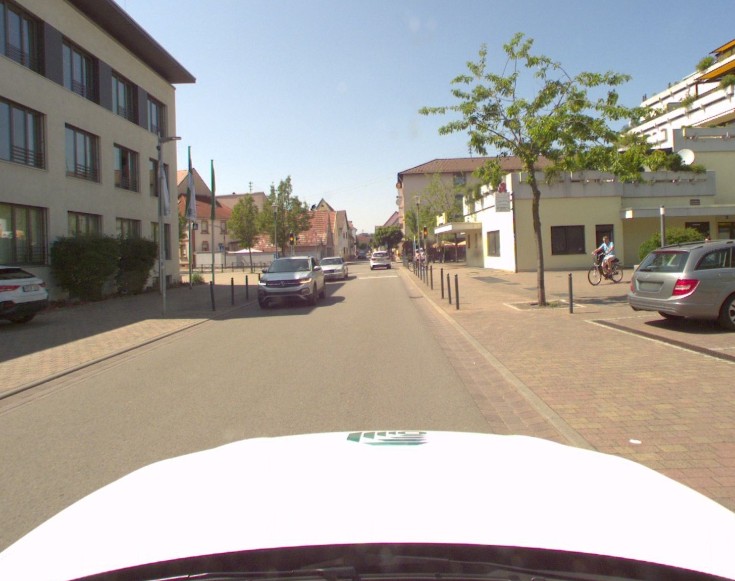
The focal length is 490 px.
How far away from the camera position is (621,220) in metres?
26.0

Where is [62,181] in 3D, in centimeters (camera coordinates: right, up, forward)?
(-1113, 396, 1794)

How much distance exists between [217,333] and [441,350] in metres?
5.15

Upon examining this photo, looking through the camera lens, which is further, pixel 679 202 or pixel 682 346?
pixel 679 202

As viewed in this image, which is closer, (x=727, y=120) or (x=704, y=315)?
(x=704, y=315)

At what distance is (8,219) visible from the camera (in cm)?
1591

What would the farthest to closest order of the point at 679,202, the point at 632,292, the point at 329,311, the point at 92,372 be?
the point at 679,202 > the point at 329,311 > the point at 632,292 > the point at 92,372

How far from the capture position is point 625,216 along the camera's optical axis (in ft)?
84.0

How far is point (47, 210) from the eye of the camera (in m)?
17.2

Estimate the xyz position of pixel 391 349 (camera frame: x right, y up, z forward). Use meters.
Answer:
(0.41, -0.92, 7.94)

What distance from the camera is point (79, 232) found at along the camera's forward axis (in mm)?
17278

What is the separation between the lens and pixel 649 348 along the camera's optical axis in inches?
274

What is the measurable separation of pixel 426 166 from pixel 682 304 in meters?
63.7

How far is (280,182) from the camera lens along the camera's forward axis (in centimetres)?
3941

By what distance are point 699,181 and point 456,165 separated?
42486mm

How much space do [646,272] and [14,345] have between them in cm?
1183

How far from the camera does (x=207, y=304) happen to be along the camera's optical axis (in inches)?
671

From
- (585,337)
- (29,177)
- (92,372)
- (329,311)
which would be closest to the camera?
(92,372)

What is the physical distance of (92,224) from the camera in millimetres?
20512

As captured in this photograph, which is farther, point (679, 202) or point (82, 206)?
point (679, 202)

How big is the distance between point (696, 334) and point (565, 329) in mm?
2007

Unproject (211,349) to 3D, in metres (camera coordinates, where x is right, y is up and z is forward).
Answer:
(-2.63, -0.97, 8.51)

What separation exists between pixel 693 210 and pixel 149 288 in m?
27.4
